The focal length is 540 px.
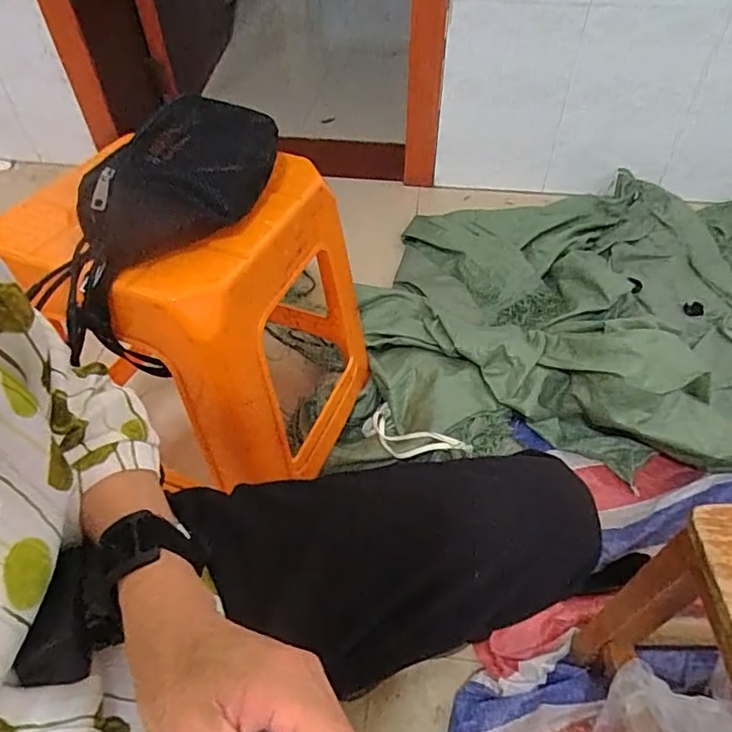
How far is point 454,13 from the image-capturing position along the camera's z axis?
1136mm

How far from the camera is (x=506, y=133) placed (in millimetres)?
1353

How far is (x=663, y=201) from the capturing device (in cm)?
131.7

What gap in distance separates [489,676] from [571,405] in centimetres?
43.4

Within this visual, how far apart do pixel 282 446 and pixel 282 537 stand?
0.29 meters

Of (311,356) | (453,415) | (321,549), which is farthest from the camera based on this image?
(311,356)

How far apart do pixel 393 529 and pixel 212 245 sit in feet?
1.06

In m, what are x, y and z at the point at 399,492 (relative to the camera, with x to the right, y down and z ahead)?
(0.027, 0.100, 0.429)

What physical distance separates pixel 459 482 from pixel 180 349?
0.970 ft

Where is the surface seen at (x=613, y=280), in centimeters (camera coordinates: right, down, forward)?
(48.9, -17.0, 106.1)

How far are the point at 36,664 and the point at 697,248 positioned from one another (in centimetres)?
146.6

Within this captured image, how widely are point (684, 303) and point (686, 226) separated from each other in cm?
28.4

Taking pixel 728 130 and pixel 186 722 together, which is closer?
pixel 186 722

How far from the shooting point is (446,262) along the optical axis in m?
1.19

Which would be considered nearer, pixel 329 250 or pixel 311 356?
pixel 329 250

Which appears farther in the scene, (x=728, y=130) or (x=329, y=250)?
(x=728, y=130)

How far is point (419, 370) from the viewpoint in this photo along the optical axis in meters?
0.91

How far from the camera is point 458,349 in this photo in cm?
92.3

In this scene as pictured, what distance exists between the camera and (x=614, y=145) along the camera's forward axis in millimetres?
1378

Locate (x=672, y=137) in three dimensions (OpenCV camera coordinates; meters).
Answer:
(0.789, -0.587, 1.371)

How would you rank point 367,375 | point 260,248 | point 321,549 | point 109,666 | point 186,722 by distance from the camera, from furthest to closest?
point 367,375
point 260,248
point 321,549
point 109,666
point 186,722

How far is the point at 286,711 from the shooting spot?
215 mm

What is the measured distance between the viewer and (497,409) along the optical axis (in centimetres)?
88.6
